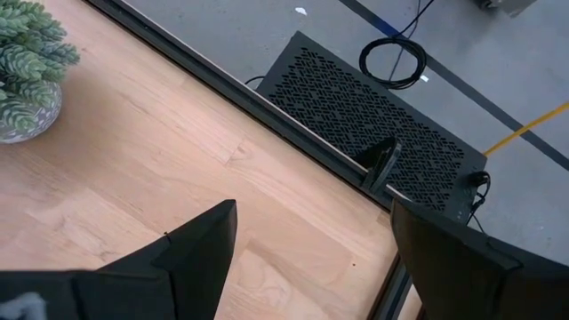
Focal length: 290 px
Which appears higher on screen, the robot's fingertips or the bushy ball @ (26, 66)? the bushy ball @ (26, 66)
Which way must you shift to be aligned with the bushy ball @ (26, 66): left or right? left
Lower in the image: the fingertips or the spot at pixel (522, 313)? the spot at pixel (522, 313)
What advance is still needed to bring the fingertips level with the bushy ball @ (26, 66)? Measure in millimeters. around 124 mm
